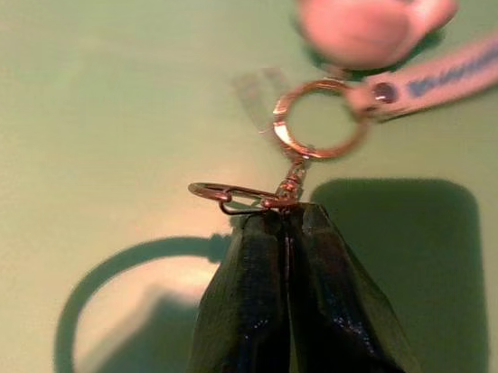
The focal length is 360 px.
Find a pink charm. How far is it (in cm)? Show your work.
Pixel: (364, 16)
Edges: (301, 25), (443, 25)
Size in pixels = 443 - 301 = 142 px
Real size ~ 4.7 cm
Depth = focal length * real size / size in pixels = 360 * 4.7 / 142 = 11.9 cm
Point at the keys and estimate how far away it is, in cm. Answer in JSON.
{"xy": [319, 121], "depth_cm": 11.9}
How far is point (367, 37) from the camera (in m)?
0.115
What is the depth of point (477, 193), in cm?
11.1
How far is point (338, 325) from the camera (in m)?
0.061
